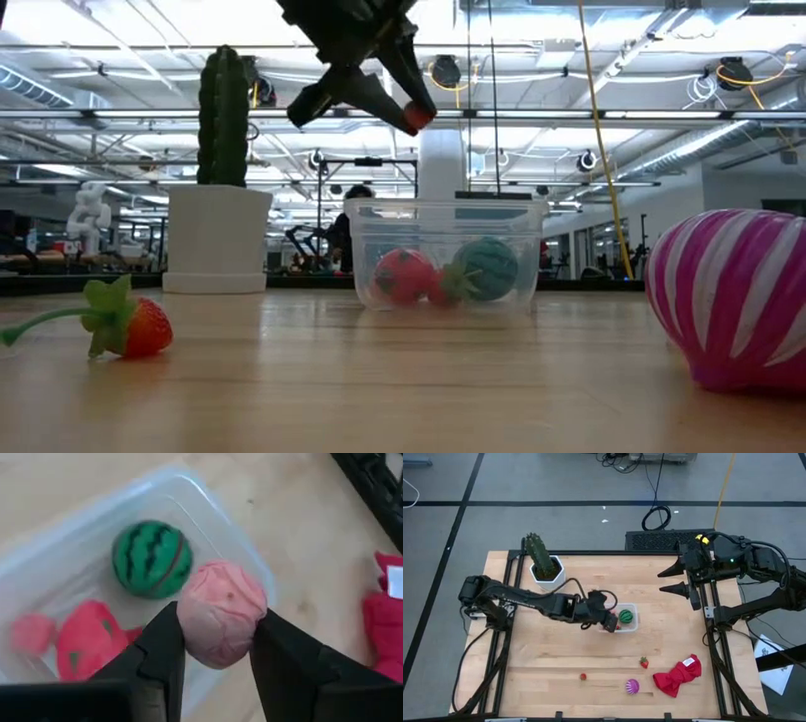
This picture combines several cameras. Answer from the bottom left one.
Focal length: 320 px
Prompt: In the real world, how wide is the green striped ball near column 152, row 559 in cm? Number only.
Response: 5.7

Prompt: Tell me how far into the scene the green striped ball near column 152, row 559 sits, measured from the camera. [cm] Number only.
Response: 21.9

